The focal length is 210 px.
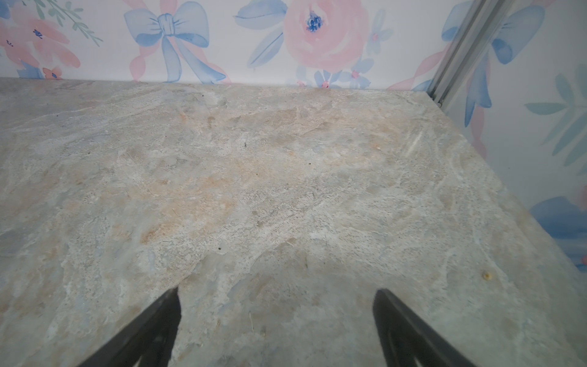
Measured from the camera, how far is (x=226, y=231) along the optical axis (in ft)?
0.643

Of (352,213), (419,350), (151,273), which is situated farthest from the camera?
(352,213)

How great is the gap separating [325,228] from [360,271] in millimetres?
46

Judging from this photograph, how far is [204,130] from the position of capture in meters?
0.293

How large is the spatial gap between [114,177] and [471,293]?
0.360 m

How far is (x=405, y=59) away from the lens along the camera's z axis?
1.251 feet

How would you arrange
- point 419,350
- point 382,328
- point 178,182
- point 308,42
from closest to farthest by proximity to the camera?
point 419,350 < point 382,328 < point 178,182 < point 308,42

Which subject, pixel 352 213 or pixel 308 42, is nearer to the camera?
pixel 352 213

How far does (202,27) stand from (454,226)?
45.3cm

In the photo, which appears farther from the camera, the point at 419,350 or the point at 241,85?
the point at 241,85

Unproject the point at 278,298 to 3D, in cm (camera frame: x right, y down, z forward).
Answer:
(0.1, 8.4, 16.1)

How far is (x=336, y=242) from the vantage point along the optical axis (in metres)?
0.190

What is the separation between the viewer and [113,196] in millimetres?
218

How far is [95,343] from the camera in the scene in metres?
0.142

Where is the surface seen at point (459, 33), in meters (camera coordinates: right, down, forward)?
(0.307, -0.237, 0.346)

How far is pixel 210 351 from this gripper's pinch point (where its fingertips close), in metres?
0.085

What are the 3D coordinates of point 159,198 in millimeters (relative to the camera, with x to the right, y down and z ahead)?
(-125, 14, 218)

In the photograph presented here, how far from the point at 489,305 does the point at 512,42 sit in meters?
0.354

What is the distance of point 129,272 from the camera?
17.1 centimetres

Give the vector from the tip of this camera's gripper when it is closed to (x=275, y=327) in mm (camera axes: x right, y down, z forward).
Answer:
(0, 47, 55)

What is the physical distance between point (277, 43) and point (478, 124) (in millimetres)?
366

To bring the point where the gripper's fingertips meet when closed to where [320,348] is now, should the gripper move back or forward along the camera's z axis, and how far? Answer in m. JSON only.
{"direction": "forward", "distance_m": 0.047}

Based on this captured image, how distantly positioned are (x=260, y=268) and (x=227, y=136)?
18.0cm

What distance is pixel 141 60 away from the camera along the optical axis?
39.6 centimetres

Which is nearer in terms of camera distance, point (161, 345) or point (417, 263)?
point (161, 345)

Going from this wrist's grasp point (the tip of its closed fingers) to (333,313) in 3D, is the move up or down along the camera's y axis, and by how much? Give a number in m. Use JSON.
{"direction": "down", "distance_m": 0.041}

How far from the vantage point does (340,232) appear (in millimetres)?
197
